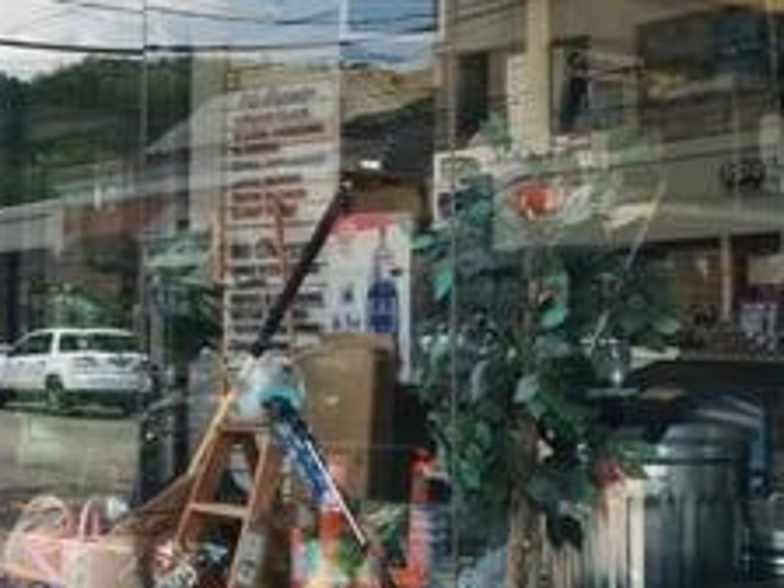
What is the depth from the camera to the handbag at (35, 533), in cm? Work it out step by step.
Opposite edges: (51, 493), (30, 576)
Physical size parallel to the image plane ~ 30.3 cm
Size in the image = sqrt((51 - 30)**2 + (576 - 493)**2) = 86 px
Focal length ~ 1560 px
Distance from the camera = focal length * physical size / size in the image = 1560 * 30.3 / 86 = 549.6 cm
